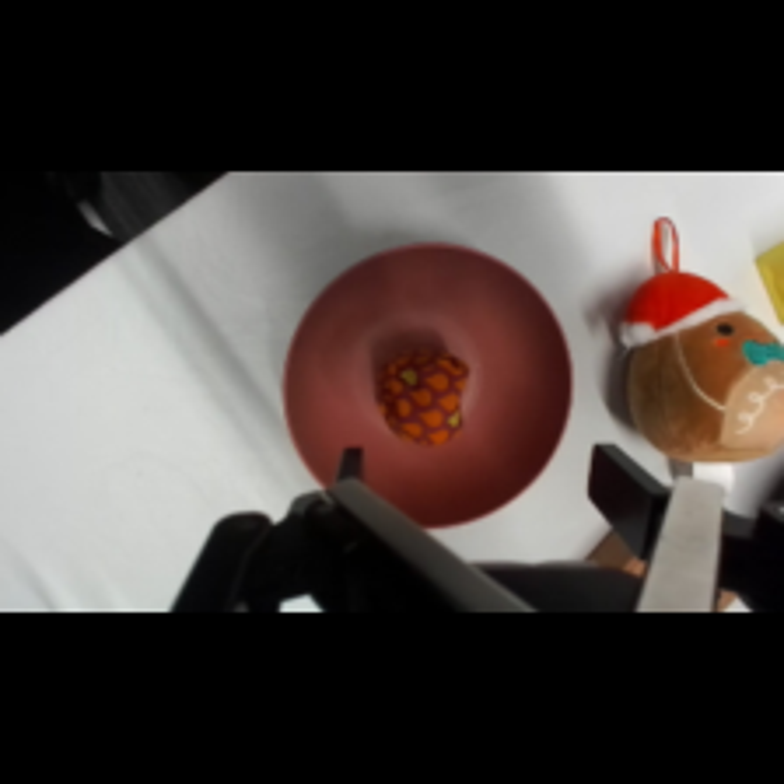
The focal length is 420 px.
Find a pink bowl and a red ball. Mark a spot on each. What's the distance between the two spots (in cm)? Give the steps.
Pink bowl: pixel (341, 358), depth: about 29.9 cm
Red ball: pixel (425, 397), depth: about 26.6 cm
Offset across the image: about 6.3 cm
Depth offset = 29.9 - 26.6 = 3.3 cm
Distance = sqrt(offset across the image^2 + depth offset^2) = sqrt(6.3^2 + 3.3^2) = 7.1 cm
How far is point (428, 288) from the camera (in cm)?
28.3
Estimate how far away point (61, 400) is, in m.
0.31
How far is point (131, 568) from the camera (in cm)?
33.7
